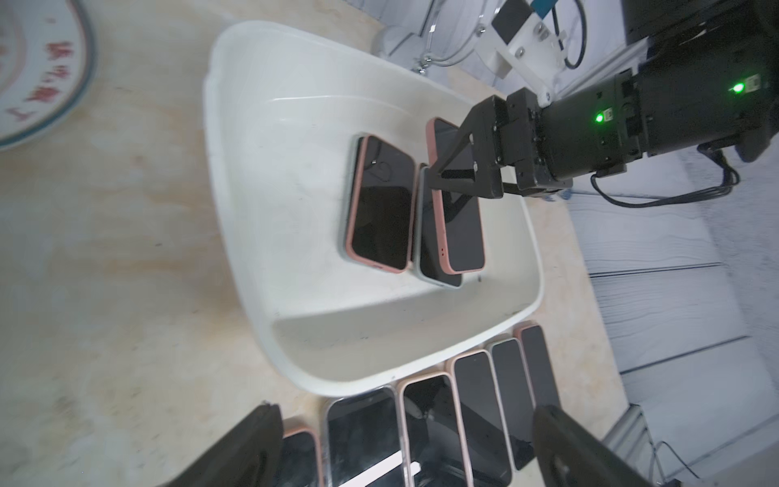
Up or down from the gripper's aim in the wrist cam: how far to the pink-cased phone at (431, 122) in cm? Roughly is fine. up: 8
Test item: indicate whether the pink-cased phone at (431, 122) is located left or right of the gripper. right
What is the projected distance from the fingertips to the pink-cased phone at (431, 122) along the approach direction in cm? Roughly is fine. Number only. 22
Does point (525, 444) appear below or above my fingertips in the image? below
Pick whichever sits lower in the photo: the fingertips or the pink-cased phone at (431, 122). the fingertips
